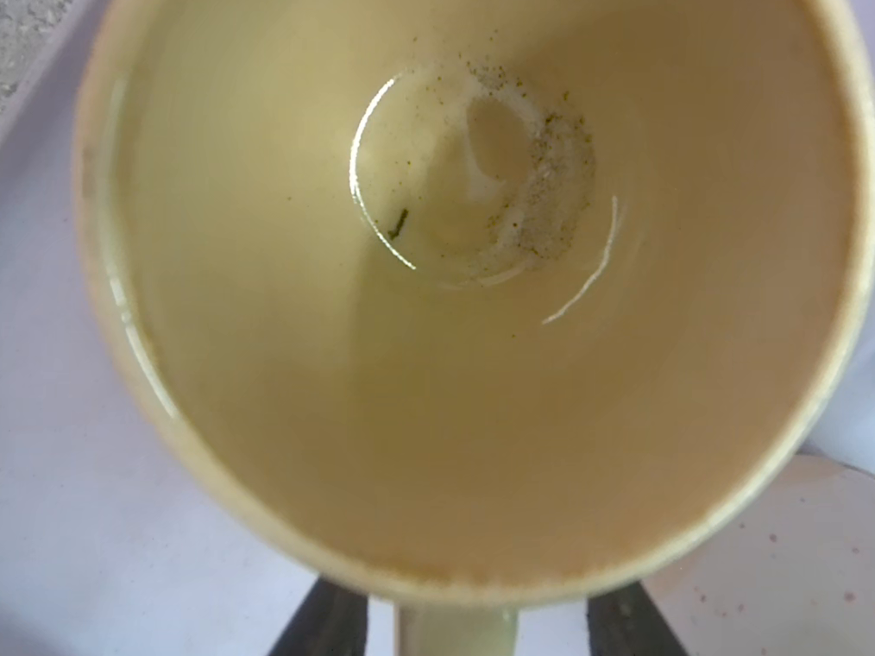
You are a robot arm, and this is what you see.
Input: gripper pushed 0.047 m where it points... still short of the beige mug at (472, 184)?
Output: yep
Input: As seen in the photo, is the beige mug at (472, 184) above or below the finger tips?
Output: above
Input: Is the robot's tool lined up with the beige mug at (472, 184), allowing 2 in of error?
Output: yep
